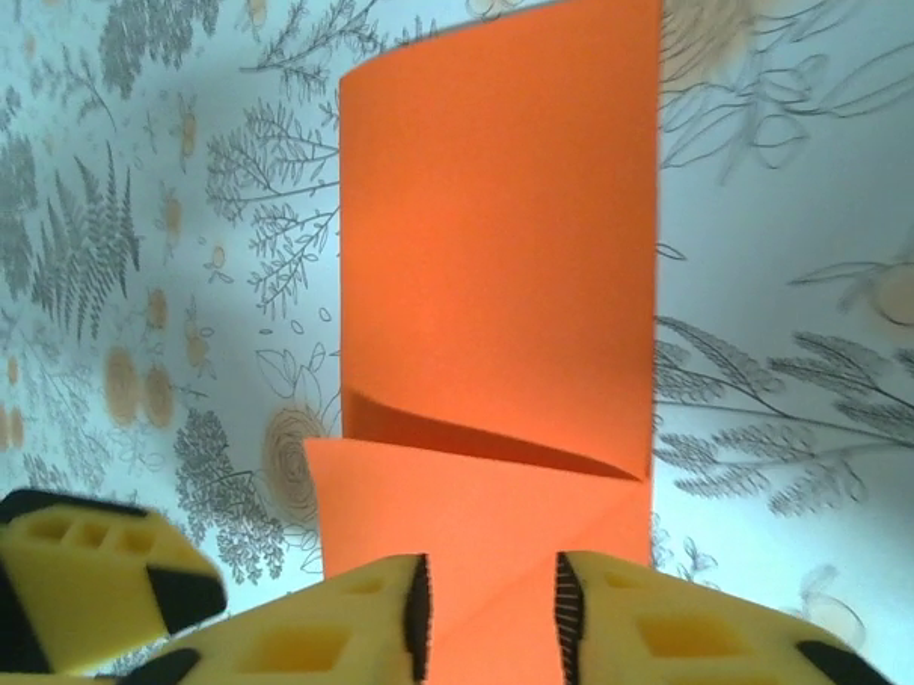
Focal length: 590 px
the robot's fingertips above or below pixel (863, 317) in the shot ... below
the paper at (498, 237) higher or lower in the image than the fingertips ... higher
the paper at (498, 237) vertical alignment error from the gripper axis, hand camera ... 37 millimeters up
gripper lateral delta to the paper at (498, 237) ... 2 millimeters right
